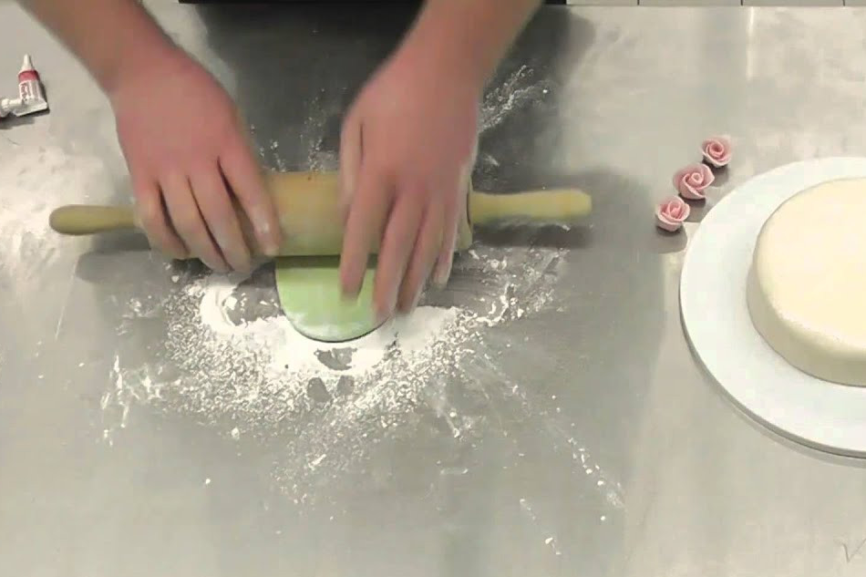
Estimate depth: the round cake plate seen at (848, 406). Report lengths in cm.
Looks like 104.0 cm.
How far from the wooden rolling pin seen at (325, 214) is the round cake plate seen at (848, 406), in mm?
Around 434 mm, point to point.
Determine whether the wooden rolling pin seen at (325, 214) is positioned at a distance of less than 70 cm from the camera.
No.
